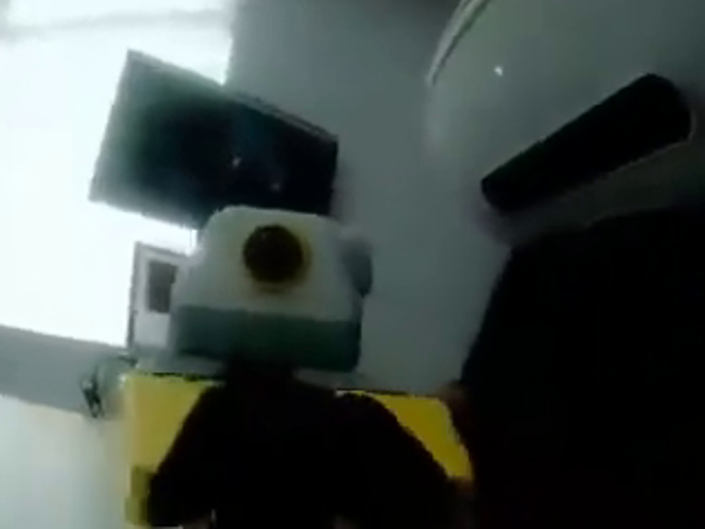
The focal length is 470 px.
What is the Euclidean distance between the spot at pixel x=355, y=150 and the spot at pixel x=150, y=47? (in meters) 0.82 m
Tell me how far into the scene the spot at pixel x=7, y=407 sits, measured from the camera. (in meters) 0.66 m
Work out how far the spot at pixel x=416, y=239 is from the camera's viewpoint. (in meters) 1.32 m
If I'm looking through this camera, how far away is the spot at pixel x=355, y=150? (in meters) 1.38 m
